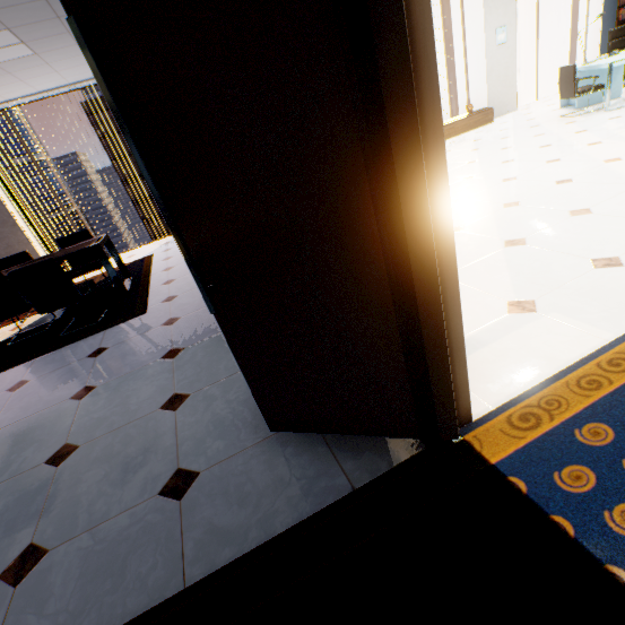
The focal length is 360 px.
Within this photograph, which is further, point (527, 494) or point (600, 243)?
point (600, 243)

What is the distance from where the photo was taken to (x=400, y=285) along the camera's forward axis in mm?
1227

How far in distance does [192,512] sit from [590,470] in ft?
5.42

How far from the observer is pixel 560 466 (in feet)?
4.40

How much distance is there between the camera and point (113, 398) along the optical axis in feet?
9.07

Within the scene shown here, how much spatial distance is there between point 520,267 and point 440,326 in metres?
1.83

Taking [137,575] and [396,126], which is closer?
[396,126]

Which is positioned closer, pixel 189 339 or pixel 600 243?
pixel 600 243

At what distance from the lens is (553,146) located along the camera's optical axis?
551cm

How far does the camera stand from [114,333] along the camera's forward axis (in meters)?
3.95

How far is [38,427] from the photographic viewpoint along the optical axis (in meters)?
2.71

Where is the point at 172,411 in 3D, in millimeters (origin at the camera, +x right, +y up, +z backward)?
(-926, -660, -2390)

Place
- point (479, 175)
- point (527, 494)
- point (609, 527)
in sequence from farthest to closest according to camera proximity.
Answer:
1. point (479, 175)
2. point (527, 494)
3. point (609, 527)

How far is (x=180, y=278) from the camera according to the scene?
5.08m

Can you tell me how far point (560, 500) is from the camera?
1240 millimetres

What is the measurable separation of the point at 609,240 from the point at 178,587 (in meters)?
3.43

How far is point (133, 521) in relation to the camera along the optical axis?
171 cm

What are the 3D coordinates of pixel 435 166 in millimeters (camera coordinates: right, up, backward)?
(379, 446, -1118)

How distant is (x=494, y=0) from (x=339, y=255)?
11054 millimetres

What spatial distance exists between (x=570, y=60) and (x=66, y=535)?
9379 centimetres

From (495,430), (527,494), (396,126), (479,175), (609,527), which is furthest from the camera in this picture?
(479,175)

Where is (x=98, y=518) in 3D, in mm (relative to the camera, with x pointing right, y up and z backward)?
(-1063, -1025, -1788)

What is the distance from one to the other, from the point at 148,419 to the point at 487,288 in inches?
98.8
